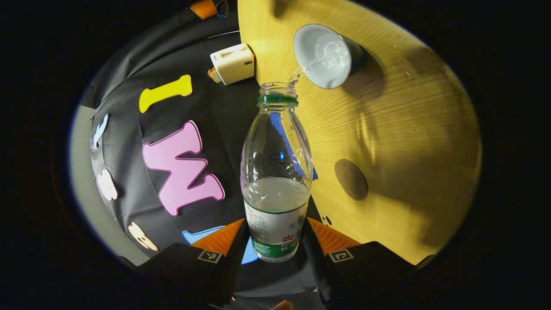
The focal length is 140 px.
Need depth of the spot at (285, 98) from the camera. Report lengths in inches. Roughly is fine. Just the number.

4

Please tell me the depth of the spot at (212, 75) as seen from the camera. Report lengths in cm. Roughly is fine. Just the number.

44

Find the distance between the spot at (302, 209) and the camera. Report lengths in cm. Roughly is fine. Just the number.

10

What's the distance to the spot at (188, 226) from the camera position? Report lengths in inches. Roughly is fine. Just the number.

17

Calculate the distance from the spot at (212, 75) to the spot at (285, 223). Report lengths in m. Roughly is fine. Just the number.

0.64

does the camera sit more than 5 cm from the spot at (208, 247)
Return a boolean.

True

